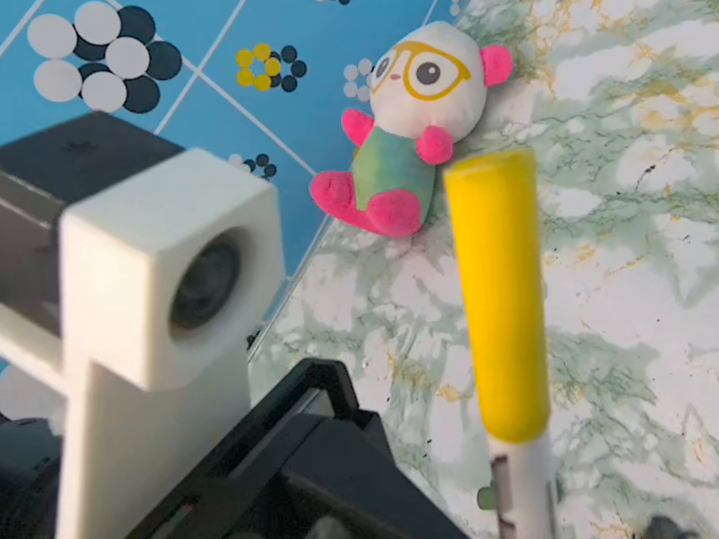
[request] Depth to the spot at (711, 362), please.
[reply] 33.6 centimeters
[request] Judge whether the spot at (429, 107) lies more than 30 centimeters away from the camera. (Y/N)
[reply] Y
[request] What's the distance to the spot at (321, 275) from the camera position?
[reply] 66.8 centimeters
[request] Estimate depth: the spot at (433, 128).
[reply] 52.9 centimeters
